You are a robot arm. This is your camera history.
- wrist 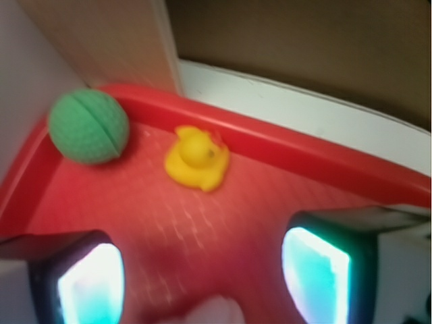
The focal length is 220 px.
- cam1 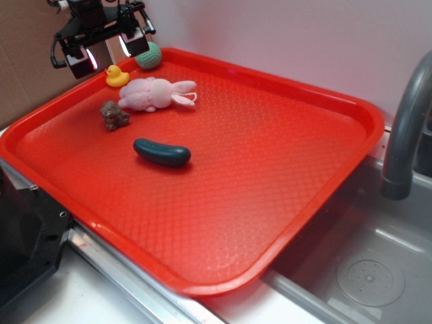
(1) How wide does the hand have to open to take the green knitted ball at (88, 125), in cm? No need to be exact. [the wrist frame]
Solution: 4 cm.
